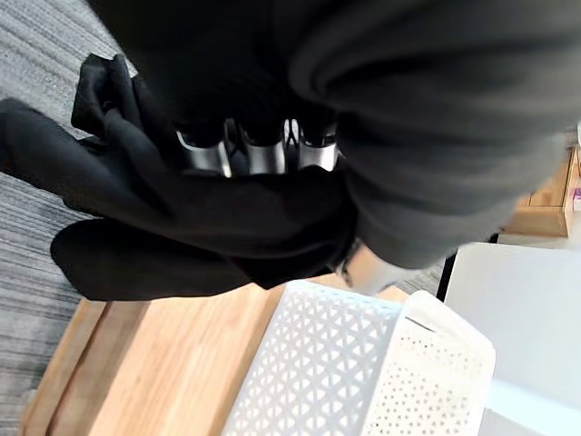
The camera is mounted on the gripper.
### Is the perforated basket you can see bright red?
No, it's white.

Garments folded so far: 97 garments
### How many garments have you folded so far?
97 garments

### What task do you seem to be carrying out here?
Handling a piece of dark fabric

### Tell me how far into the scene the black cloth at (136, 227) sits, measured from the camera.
104 millimeters.

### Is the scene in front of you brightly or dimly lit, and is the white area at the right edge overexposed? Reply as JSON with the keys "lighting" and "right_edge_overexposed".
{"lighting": "bright", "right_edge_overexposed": true}

